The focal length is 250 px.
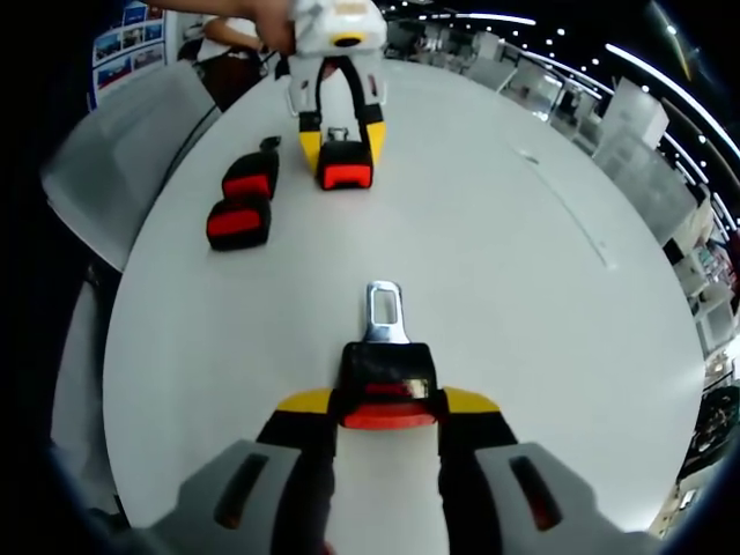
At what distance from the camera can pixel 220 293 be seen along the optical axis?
151 millimetres

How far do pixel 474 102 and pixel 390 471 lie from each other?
883mm

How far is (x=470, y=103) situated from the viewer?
1.813 feet

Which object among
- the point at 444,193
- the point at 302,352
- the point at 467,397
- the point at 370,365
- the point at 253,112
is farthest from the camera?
the point at 253,112

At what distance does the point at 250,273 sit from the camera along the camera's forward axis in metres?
0.163

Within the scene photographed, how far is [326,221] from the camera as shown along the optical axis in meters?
0.199

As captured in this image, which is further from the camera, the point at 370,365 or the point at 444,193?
the point at 444,193

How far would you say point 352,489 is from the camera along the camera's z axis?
0.319 feet

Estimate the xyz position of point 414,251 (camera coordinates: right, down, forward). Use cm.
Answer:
(2.8, -2.4, 19.1)

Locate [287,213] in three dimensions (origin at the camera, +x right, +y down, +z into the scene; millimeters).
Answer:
(-81, -61, 200)

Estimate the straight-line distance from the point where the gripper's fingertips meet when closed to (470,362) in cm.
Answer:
6.0

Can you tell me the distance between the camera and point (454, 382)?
0.454 feet

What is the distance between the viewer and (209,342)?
5.14 inches

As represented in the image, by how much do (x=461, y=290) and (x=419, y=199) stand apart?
0.345 ft

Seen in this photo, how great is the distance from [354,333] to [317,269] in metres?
0.055

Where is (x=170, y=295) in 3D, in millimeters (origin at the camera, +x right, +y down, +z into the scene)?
(-167, 11, 142)

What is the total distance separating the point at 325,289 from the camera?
0.537 feet

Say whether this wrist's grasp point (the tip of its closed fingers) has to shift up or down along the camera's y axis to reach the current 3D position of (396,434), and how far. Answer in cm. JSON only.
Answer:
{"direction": "down", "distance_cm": 2.4}

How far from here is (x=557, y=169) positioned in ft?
1.248

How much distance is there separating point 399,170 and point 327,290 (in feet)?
0.560

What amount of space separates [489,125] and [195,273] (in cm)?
60.9

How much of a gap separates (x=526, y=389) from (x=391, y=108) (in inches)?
19.66

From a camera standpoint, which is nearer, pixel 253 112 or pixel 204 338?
pixel 204 338

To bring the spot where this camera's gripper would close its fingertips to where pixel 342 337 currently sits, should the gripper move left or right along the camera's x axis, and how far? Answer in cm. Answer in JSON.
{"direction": "left", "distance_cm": 2.6}

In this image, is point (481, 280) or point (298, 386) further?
point (481, 280)

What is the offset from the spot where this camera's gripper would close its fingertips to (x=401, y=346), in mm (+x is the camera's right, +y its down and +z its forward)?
(8, -27, 2)

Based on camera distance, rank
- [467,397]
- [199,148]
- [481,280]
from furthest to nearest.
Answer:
[199,148] > [481,280] > [467,397]
